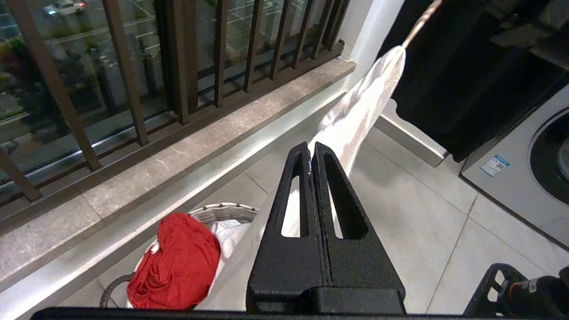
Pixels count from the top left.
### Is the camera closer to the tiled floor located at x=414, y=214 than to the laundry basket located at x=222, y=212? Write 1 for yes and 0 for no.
0

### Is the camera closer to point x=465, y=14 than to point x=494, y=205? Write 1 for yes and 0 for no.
1

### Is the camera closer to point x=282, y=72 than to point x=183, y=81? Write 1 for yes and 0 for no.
0

